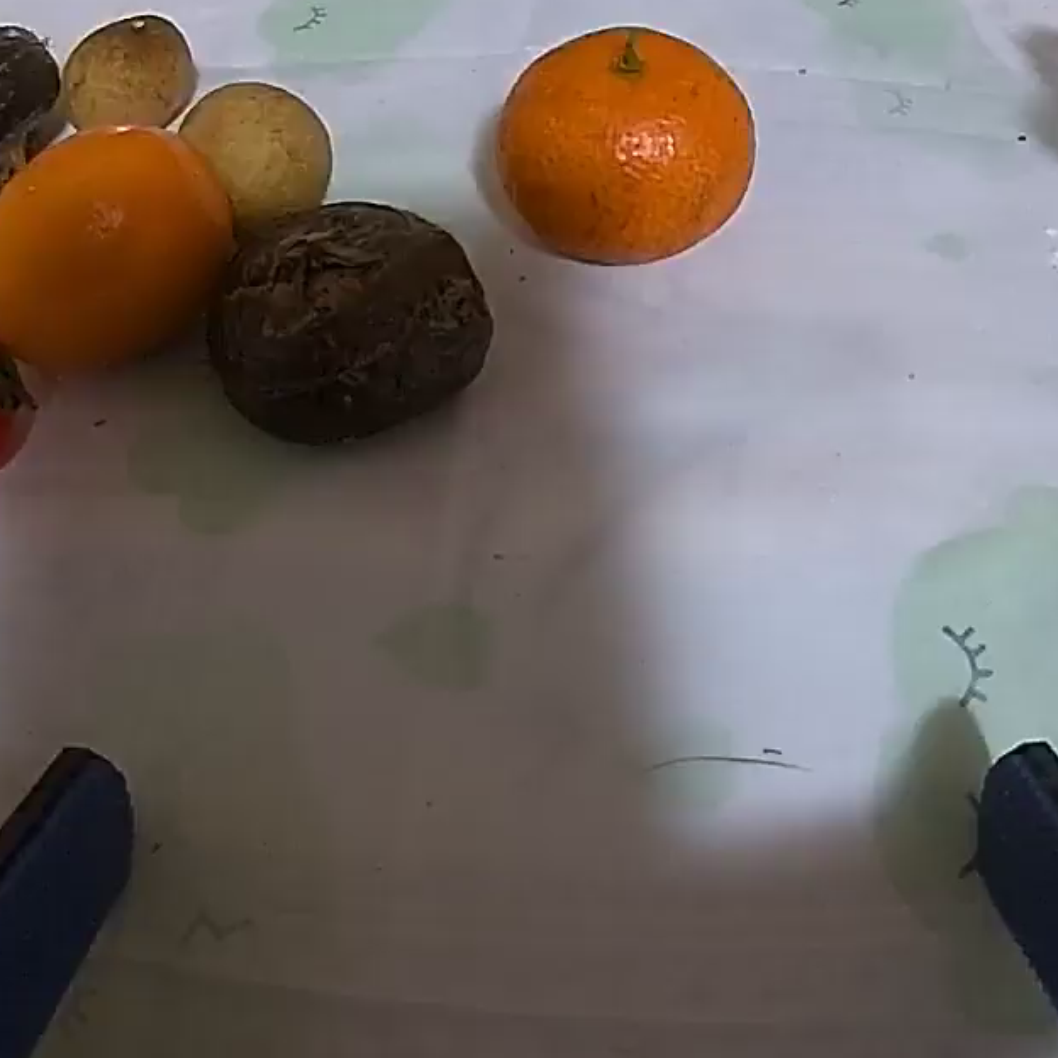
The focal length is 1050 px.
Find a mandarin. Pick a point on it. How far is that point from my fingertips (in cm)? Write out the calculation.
Where the fingertips would meet: pixel (554, 755), depth ≈ 12.9 cm
Mandarin: pixel (626, 144), depth ≈ 14.3 cm
Ahead = object depth - fingertip depth = 14.3 - 12.9 = 1.4 cm
Right of the fingertips ≈ 1.0 cm
Down from the fingertips ≈ -8.2 cm
Distance = sqrt(ahead^2 + right^2 + down^2) = sqrt(1.4^2 + 1.0^2 + (-8.2)^2) = 8.4 cm
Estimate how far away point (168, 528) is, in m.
0.135
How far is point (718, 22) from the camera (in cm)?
21.0
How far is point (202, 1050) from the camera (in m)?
0.096
